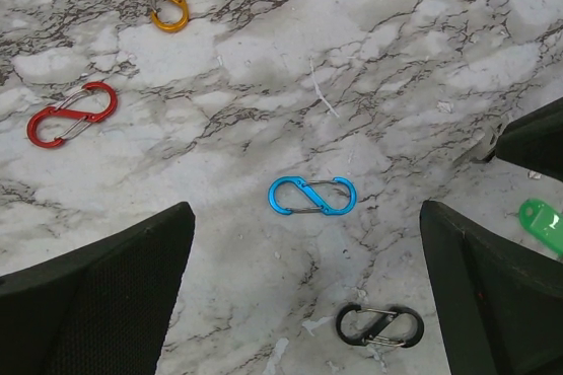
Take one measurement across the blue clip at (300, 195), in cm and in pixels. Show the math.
Physical size ≈ 5.2 cm
Endpoints: (268, 195), (356, 197)
Apparent size = sqrt((356 - 268)^2 + (197 - 195)^2) = 88 px
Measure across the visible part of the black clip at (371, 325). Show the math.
Physical size ≈ 5.2 cm
Endpoints: (335, 323), (423, 328)
Apparent size = sqrt((423 - 335)^2 + (328 - 323)^2) = 88 px
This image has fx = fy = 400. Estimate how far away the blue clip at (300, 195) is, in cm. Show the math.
Distance from the camera = focal length * physical size / apparent size = 400 * 5.2 / 88 = 23.6 cm
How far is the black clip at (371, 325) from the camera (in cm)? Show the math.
Distance from the camera = focal length * physical size / apparent size = 400 * 5.2 / 88 = 23.6 cm
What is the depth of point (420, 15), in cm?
27.1
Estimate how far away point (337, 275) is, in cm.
23.3
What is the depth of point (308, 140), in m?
0.24
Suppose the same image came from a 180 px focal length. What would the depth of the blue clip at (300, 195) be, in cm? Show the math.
Distance from the camera = focal length * physical size / apparent size = 180 * 5.2 / 88 = 10.6 cm
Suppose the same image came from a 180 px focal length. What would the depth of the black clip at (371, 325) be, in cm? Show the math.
Distance from the camera = focal length * physical size / apparent size = 180 * 5.2 / 88 = 10.6 cm
